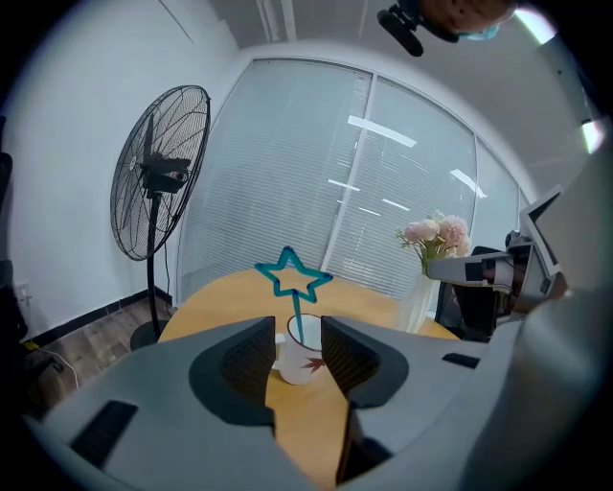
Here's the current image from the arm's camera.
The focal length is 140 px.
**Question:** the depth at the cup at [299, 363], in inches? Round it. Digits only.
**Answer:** 6

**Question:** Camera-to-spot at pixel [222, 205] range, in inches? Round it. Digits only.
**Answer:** 36

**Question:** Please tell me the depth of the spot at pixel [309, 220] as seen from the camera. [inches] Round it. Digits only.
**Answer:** 35

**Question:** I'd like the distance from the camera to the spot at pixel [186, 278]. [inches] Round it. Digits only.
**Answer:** 39

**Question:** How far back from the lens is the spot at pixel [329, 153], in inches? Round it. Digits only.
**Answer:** 32

